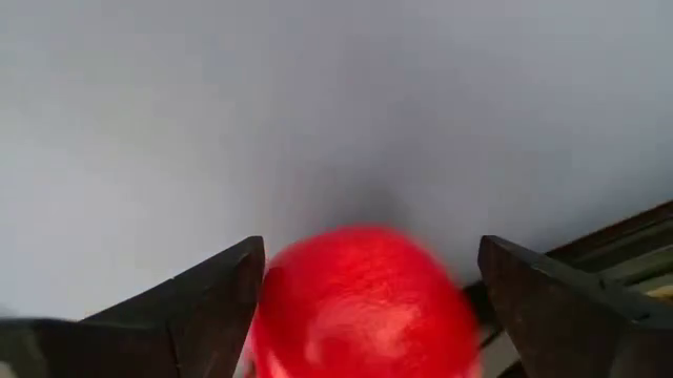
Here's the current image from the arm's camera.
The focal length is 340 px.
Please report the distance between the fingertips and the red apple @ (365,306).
1.9 centimetres

